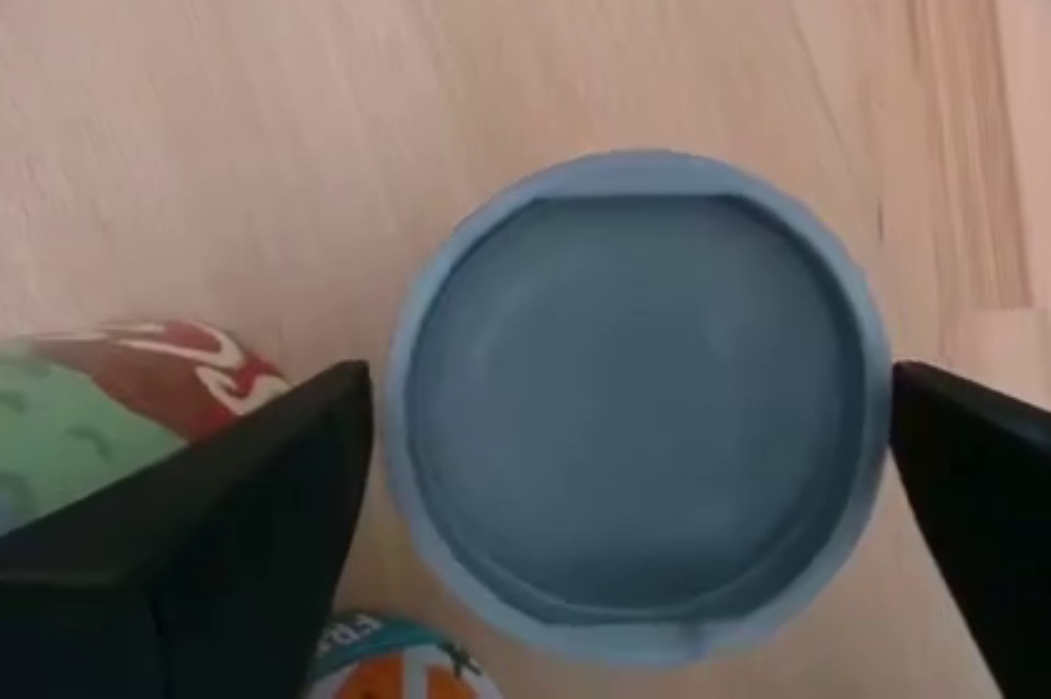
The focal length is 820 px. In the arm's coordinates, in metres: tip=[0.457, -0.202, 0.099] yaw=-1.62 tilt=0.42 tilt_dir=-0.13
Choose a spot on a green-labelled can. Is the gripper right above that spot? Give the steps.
Green-labelled can: pixel (18, 411)
Where the gripper would land: (643, 390)
Error right in the picture ≈ -0.072 m
Error up in the picture ≈ 0.000 m
Picture right, in the arm's axes = (cos(yaw), sin(yaw)) = (cos(-1.62), sin(-1.62)) = (-0.049, -0.999)
Picture up, in the arm's axes = (-sin(yaw), cos(yaw)) = (0.999, -0.049)
Move = error right × picture right + error up × picture up = -0.072 × (-0.049, -0.999) + 0.000 × (0.999, -0.049) = (0.004, 0.072) m
New position = tip + move = (0.457, -0.202) + (0.004, 0.072) = (0.461, -0.130) m
Length of the move = √(0.004² + 0.072²) = 0.072 m
Lined up (within 0.02 m)? 0.072 ≥ 0.02, so no
